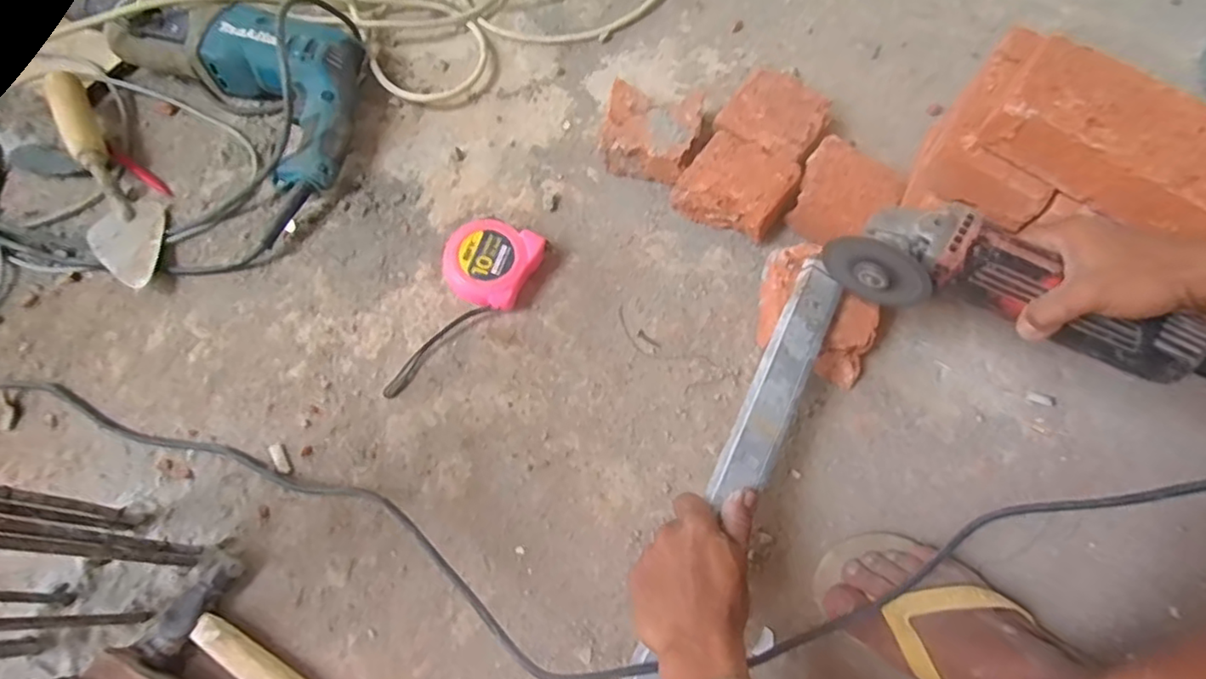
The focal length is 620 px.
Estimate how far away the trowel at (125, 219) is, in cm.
62.7
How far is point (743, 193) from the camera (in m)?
0.628
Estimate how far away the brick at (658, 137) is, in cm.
68.5
